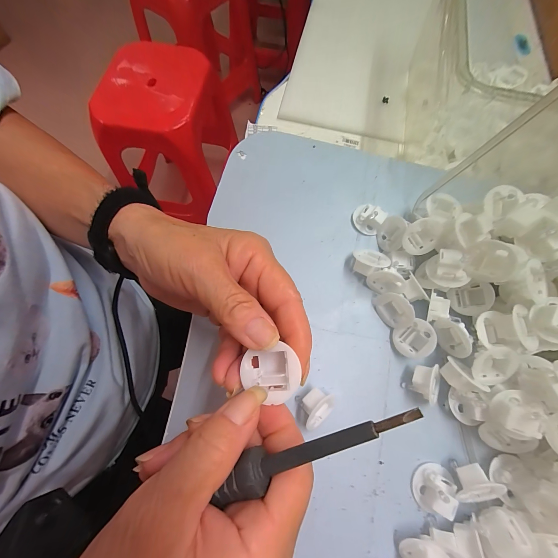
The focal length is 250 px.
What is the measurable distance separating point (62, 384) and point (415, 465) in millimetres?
297

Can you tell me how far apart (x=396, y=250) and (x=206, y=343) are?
0.192 meters

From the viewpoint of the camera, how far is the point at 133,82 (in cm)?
64.6

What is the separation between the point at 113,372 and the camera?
26.6 cm

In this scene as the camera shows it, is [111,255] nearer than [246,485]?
No

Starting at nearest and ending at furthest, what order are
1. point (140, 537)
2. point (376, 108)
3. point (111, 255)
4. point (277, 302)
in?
point (140, 537) < point (277, 302) < point (111, 255) < point (376, 108)

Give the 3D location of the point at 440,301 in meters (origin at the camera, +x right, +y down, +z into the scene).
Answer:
(0.134, 0.019, 0.211)

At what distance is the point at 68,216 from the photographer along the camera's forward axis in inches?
7.54

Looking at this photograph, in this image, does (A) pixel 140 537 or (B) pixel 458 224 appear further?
(B) pixel 458 224

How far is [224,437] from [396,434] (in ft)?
0.541

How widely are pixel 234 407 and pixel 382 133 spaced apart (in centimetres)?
42.9

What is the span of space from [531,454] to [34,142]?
0.458 m

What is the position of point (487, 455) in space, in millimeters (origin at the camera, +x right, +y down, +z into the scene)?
(167, 141, 204)

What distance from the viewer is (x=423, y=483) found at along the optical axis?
19.4cm

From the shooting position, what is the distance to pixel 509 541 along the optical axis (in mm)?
163

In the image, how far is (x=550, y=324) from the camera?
177 mm

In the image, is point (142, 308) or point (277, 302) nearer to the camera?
point (277, 302)

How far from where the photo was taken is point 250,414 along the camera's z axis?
121 mm

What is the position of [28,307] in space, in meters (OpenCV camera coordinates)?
(-0.179, 0.020, 0.182)

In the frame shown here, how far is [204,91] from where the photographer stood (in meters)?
0.804

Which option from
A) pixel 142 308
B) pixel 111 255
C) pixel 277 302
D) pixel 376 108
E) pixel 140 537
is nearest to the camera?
pixel 140 537

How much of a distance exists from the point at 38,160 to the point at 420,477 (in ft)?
1.266

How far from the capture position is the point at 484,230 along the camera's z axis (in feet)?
0.625
